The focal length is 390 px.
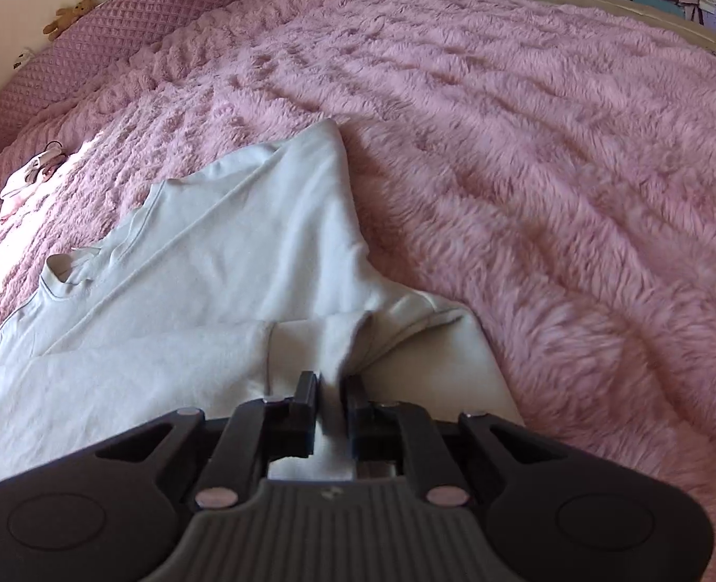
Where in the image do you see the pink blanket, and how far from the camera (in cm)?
[522,159], 21.6 cm

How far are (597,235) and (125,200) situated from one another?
1.542ft

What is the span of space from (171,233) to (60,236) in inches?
12.68

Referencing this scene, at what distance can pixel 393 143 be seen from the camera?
267mm

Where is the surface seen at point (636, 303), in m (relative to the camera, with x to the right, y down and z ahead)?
(0.118, 0.005, 0.135)

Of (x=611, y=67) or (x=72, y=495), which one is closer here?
(x=72, y=495)

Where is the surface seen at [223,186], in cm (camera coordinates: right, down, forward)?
(-10.9, -8.6, 30.1)

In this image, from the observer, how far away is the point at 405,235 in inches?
8.11

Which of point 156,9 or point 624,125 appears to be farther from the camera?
point 156,9

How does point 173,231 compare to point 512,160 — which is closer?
point 512,160

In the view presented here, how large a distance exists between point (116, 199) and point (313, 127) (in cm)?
32.8

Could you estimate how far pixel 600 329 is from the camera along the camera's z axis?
0.437 feet

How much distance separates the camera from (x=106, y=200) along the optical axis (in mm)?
453

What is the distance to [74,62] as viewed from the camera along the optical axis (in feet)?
4.164

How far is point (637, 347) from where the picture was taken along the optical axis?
0.123 meters

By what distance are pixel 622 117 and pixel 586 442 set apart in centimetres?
22.5

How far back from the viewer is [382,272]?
0.647 ft

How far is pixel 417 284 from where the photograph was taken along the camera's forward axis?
18.4cm
